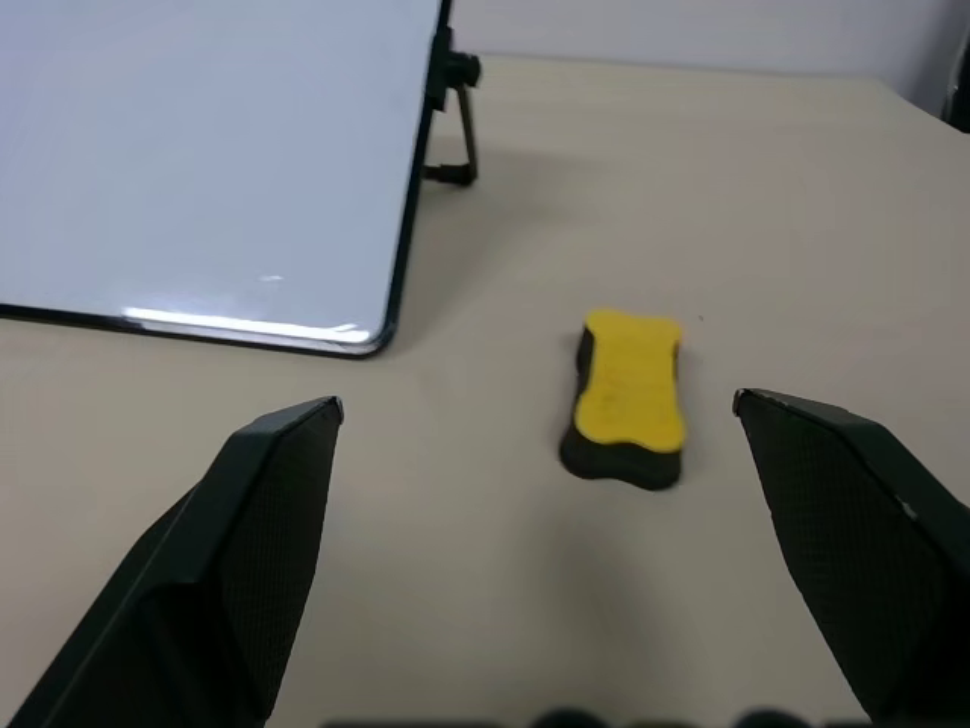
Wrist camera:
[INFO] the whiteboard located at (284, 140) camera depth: 24 centimeters
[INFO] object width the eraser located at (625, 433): 3 centimeters
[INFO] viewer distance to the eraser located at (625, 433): 19 centimeters
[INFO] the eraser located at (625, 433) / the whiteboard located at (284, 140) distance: 18 centimeters
